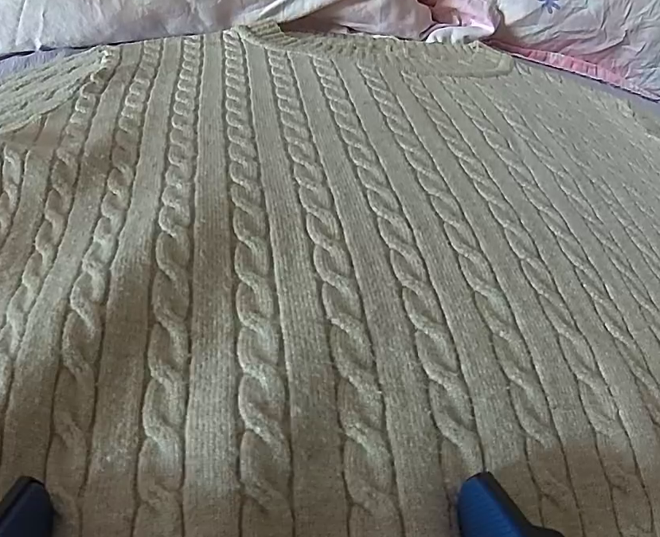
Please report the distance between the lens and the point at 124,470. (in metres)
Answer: 0.106 metres
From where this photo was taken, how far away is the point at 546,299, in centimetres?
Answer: 17.0 centimetres
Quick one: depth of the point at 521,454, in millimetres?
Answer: 122 millimetres
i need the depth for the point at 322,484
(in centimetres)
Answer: 11.1 centimetres
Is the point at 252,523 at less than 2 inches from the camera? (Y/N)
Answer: N
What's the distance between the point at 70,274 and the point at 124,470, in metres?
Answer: 0.075 metres
